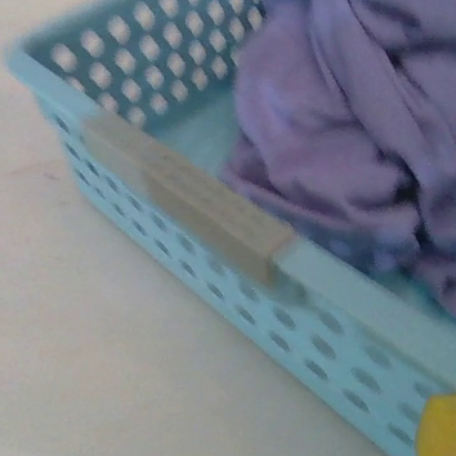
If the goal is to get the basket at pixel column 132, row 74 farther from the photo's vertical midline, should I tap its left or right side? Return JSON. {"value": "right"}
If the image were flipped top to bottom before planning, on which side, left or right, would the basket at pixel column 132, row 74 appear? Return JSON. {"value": "left"}
